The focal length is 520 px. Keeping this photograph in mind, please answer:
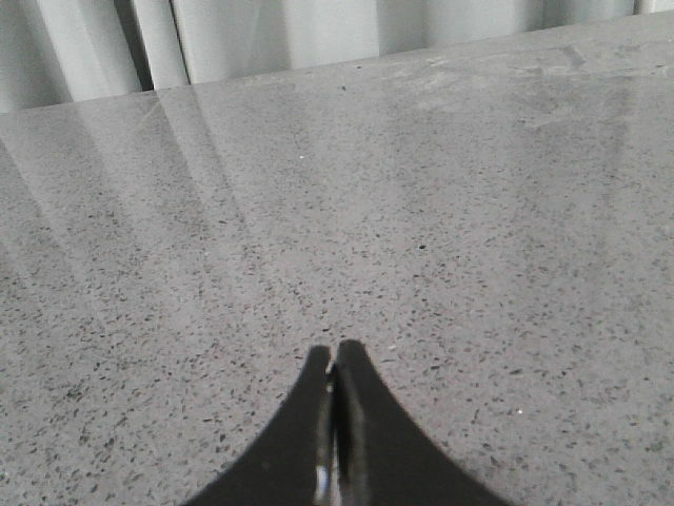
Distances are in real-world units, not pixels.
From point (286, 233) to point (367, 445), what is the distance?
22.6 centimetres

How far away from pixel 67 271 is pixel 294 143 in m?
0.193

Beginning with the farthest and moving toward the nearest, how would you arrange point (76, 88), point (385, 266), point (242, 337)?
point (76, 88), point (385, 266), point (242, 337)

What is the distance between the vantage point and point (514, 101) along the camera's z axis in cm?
42.0

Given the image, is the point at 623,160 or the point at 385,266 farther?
the point at 623,160

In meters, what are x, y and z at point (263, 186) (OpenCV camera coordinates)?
(-0.048, -0.037, 0.354)

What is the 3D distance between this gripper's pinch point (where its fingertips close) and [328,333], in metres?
0.103

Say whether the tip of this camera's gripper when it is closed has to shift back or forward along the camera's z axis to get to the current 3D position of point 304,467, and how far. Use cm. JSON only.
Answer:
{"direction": "back", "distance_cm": 4.8}

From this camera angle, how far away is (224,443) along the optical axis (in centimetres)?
18.0

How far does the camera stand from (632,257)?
233mm

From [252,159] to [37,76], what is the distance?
421 millimetres

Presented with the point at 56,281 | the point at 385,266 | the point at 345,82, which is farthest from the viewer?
the point at 345,82

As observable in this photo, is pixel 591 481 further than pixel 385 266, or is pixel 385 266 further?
pixel 385 266

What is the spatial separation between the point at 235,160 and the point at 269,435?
343 mm

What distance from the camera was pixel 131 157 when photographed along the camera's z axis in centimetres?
44.0

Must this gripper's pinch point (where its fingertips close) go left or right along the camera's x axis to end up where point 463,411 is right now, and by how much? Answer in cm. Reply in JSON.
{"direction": "right", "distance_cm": 4.1}

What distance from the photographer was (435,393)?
0.185 meters

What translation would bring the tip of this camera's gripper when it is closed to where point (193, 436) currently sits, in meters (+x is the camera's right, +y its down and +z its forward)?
(-0.052, 0.037, 0.068)

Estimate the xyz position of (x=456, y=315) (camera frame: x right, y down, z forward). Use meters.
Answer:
(0.051, 0.031, 0.217)

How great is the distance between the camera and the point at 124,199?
14.45 inches

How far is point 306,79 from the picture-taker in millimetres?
571

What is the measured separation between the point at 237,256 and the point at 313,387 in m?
0.197

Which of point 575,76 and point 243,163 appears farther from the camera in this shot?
point 575,76

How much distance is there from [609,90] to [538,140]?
0.110 m

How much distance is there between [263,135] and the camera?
17.36 inches

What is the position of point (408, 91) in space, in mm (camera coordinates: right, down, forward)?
(69, -139, 484)

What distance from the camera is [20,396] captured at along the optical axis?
8.41 inches
